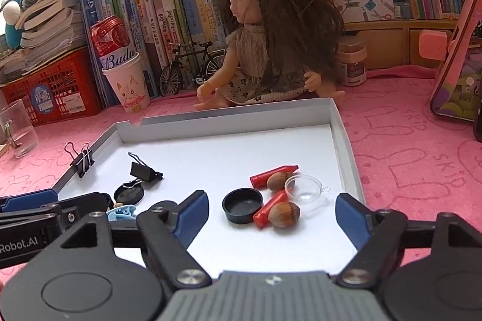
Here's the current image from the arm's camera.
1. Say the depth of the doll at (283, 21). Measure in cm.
33.8
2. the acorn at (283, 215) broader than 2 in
No.
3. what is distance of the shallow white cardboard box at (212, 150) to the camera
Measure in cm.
31.9
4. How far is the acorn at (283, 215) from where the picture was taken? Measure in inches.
7.9
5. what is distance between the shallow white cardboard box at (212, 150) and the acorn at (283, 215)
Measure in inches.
5.8
